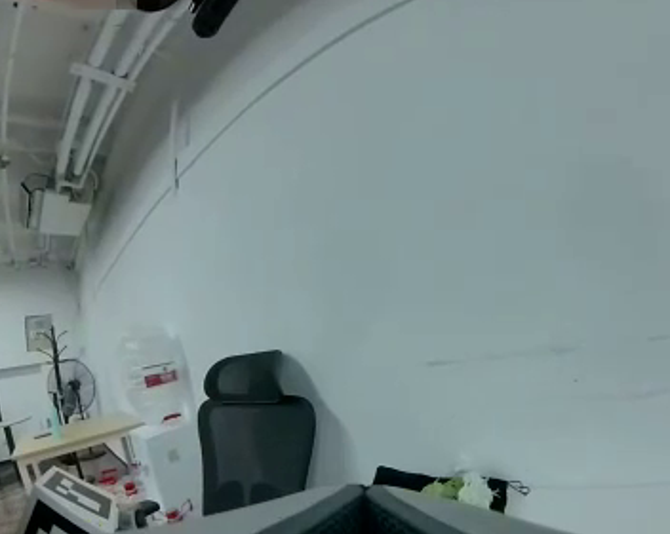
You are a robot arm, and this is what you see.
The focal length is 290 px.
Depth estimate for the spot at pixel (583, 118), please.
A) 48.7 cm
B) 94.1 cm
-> A
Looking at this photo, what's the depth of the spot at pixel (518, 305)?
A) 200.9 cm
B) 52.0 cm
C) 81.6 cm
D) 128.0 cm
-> B
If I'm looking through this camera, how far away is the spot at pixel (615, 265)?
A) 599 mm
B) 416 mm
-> B
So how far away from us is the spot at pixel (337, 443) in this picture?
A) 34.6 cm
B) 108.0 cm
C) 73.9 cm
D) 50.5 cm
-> C
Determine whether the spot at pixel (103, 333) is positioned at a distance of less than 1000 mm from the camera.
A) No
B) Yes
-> A
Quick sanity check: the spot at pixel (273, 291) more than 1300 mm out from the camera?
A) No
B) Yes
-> A
